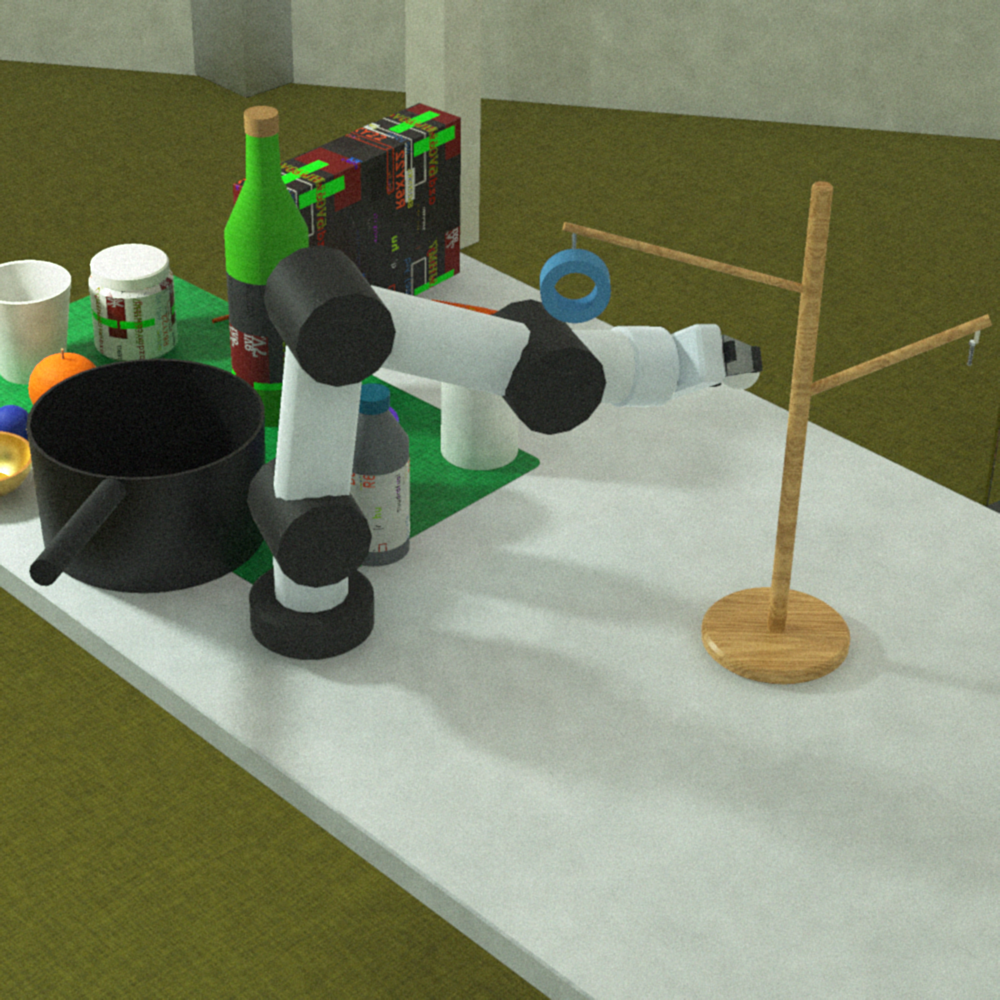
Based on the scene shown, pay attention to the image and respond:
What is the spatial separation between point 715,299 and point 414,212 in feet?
6.719

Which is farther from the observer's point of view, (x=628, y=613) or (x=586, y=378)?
(x=628, y=613)

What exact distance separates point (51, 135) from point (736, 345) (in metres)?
3.325

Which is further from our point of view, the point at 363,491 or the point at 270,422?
the point at 270,422

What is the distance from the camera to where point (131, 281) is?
6.998ft

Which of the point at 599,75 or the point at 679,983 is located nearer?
the point at 679,983

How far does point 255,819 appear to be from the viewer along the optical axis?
2965 mm

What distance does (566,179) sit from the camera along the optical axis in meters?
4.689

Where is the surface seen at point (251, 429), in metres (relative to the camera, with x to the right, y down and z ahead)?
(-0.218, -0.062, 1.939)

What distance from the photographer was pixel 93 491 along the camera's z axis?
180.4cm

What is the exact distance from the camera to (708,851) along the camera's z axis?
63.00 inches

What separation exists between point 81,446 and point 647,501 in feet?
1.663

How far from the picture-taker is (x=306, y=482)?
171.4cm

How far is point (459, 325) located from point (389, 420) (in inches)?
6.87

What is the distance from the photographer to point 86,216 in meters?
4.500

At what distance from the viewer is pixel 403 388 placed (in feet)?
7.061

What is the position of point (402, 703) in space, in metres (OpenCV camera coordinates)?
(-0.077, 0.160, 1.739)
